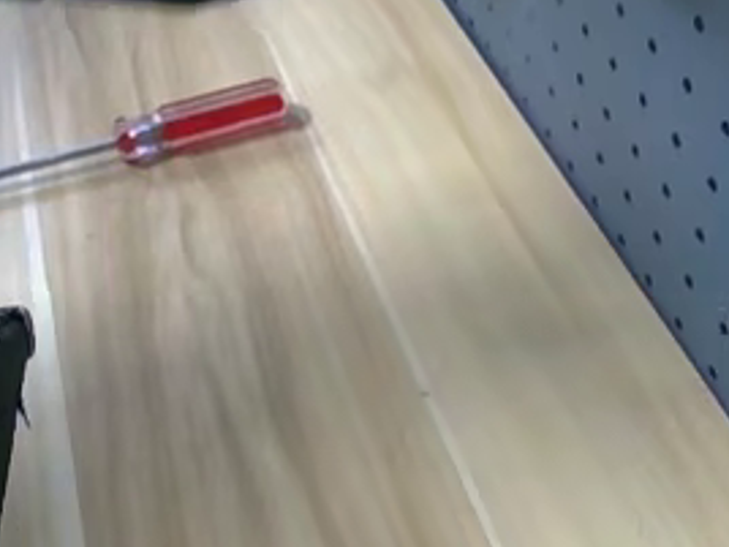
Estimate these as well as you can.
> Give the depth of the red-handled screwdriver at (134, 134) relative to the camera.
roughly 50.7 cm
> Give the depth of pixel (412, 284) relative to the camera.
roughly 44.2 cm
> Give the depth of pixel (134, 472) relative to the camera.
roughly 39.2 cm
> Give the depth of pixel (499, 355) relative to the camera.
roughly 41.4 cm
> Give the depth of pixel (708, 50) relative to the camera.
roughly 33.1 cm
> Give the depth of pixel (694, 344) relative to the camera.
roughly 39.4 cm
